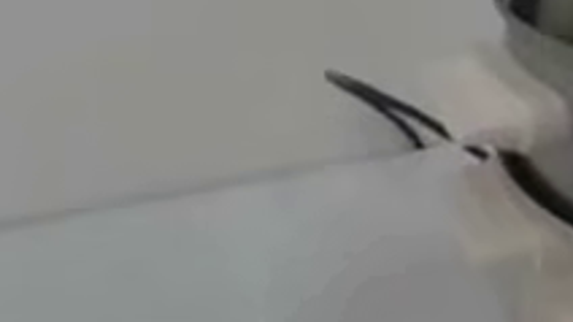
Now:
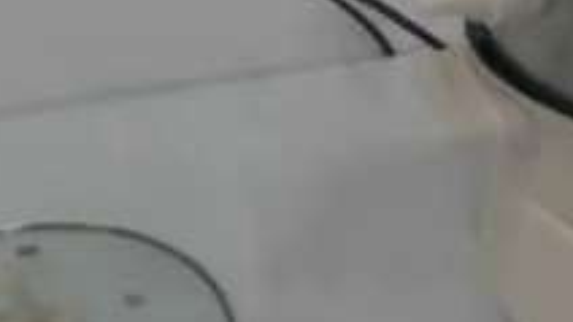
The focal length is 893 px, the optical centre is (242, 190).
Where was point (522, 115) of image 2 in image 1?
[559, 238]
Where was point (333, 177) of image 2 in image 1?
[370, 278]
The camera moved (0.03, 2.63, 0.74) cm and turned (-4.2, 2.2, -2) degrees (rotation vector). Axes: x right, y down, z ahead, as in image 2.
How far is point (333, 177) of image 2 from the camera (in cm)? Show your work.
Same point in image 1: (370, 278)
Lens distortion: small
Without the rotation = (370, 278) rotated by (4.2, -2.2, 2) degrees = (333, 216)
Parallax in y = 216 - 177 = 39 px
Pixels from centre = 216 - 190 = 26 px
Depth = (focal length × move down - pixels from centre × move ahead) / parallax = (893 × 2.63 - 26 × 0.74) / 39 = (2348.59 - 19.24) / 39 = 2329.35 / 39 = 59.7 cm
